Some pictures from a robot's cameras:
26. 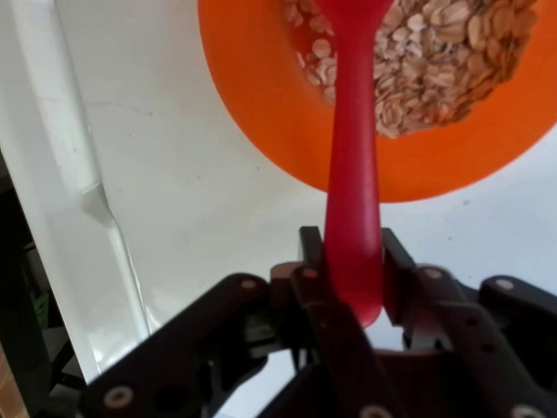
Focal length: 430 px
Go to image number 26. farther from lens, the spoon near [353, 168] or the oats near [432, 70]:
the oats
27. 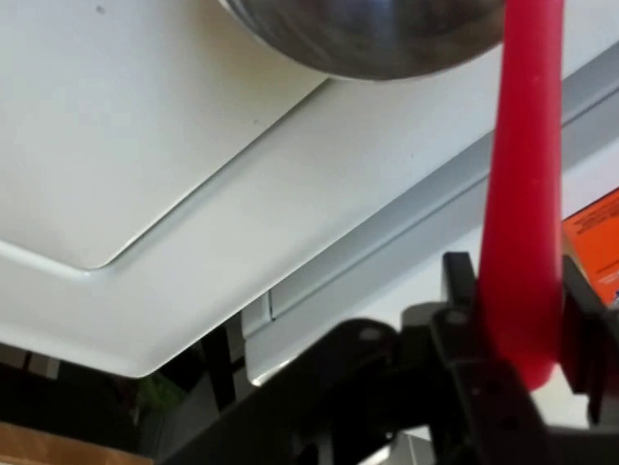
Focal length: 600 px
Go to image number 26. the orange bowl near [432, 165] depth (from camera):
18.2 centimetres
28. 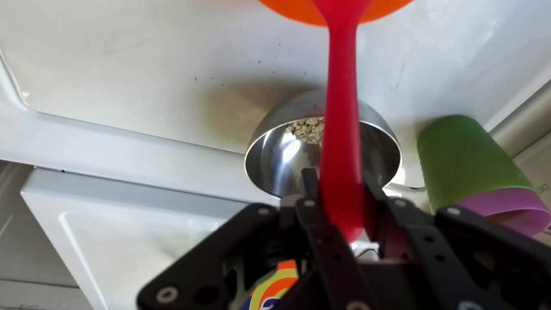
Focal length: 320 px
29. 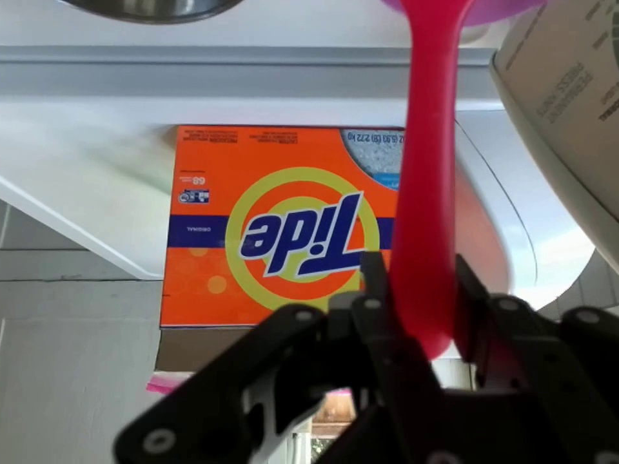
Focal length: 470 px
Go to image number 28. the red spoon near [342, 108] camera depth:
14.4 centimetres
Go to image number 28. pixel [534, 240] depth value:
10.4 centimetres
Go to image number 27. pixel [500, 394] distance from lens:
9.1 centimetres
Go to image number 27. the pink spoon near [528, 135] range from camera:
13.8 centimetres
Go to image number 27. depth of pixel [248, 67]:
27.6 centimetres
